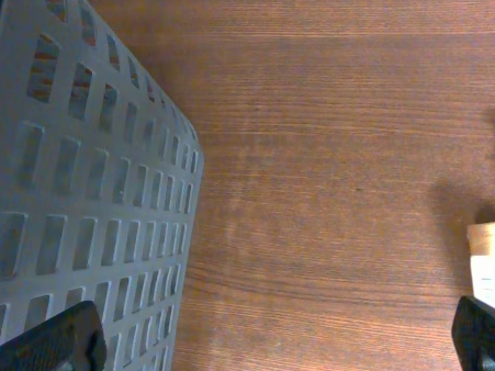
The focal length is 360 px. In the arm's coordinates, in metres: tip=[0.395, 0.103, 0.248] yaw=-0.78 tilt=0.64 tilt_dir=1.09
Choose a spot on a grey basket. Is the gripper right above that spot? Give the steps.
Grey basket: pixel (67, 228)
Where the gripper would land: (334, 269)
Error right in the image ≈ -0.115 m
Error up in the image ≈ 0.027 m
Image right, in the arm's axes = (cos(yaw), sin(yaw)) = (cos(-0.78), sin(-0.78)) = (0.711, -0.703)
Image up, in the arm's axes = (-sin(yaw), cos(yaw)) = (0.703, 0.711)
Move = error right × image right + error up × image up = -0.115 × (0.711, -0.703) + 0.027 × (0.703, 0.711) = (-0.063, 0.100) m
Target = tip + move = (0.395, 0.103) + (-0.063, 0.100) = (0.332, 0.203) m
Distance to move = √((-0.063)² + 0.100²) = 0.118 m
Lined up (within 0.02 m)? 0.118 ≥ 0.02, so no
